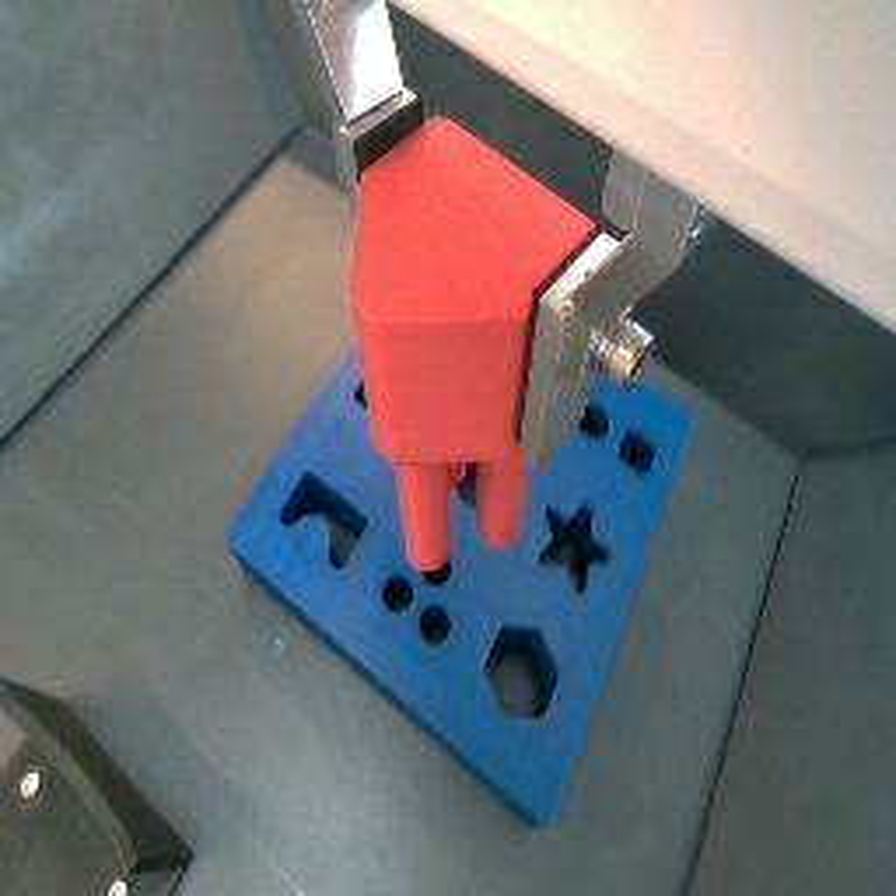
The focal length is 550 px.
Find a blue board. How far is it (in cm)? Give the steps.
Position in the image: (505, 659)
Edges: (256, 487), (623, 615)
Span in the image = √((623 - 256)² + (615 - 487)²) = 389 px
Actual span ≈ 23.8 cm
Depth = focal length × actual span / span in the image = 550 × 23.8 / 389 = 33.7 cm
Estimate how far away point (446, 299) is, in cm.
10.9
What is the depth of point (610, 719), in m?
0.357
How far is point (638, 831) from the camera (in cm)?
33.4
